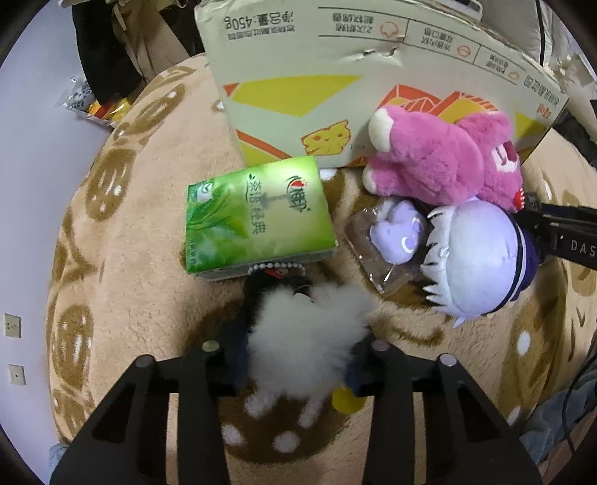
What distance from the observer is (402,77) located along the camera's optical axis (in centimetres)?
7.6

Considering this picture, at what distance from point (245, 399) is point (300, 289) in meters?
0.075

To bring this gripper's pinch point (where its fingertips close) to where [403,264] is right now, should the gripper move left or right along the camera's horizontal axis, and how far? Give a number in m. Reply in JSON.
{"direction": "right", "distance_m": 0.065}

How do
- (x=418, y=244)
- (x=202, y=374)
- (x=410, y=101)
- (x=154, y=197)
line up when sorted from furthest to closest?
1. (x=154, y=197)
2. (x=418, y=244)
3. (x=410, y=101)
4. (x=202, y=374)

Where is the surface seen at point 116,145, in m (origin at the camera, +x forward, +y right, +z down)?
(0.205, -0.224, -0.123)

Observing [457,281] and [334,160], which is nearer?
[457,281]

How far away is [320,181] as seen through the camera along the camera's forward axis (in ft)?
0.355

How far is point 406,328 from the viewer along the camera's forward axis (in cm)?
11.8

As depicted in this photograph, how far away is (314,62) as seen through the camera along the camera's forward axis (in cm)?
7.3

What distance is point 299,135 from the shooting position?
4.53 inches

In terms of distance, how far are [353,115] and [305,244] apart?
2.78 inches

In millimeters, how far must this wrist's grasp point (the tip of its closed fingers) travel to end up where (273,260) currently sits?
40

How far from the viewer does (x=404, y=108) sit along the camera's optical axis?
9.4 centimetres

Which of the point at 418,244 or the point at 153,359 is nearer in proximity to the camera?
the point at 153,359

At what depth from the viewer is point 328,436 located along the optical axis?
0.336 ft

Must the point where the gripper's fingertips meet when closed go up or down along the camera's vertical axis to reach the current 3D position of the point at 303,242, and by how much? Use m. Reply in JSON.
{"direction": "up", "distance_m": 0.035}

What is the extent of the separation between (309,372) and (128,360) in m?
0.136

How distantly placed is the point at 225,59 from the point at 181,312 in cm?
13.8

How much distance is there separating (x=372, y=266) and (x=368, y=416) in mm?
94

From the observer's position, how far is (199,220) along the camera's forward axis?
4.25 inches

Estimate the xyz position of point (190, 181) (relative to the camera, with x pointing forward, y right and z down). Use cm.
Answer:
(15.8, -8.0, -4.7)

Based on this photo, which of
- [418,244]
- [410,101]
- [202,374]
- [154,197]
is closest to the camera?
[202,374]

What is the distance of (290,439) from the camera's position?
0.335 ft

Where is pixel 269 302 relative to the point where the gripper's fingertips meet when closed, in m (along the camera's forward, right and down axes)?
(-0.031, -0.011, -0.009)

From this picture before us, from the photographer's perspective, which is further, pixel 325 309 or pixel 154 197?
pixel 154 197

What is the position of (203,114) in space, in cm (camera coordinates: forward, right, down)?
(18.7, -9.0, -12.6)

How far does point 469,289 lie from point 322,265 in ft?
0.271
